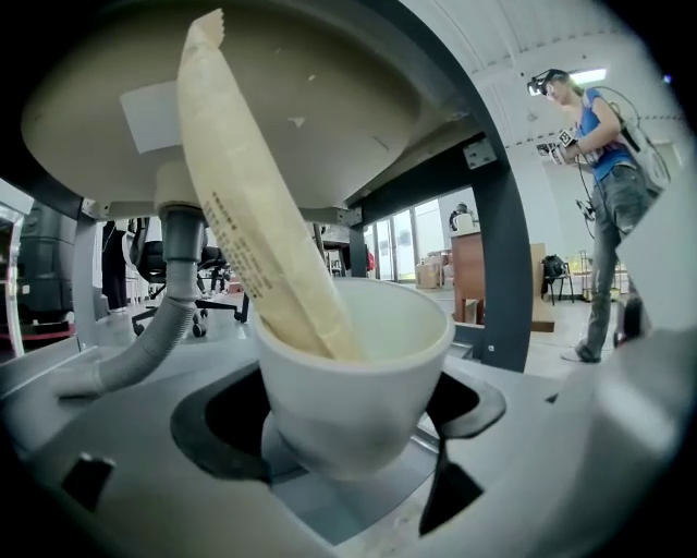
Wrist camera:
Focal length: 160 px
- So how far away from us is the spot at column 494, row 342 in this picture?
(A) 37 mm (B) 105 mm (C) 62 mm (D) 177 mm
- D
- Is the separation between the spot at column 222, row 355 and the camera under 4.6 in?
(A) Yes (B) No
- B
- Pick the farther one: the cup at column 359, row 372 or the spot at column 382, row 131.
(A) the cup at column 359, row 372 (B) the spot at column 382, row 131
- B
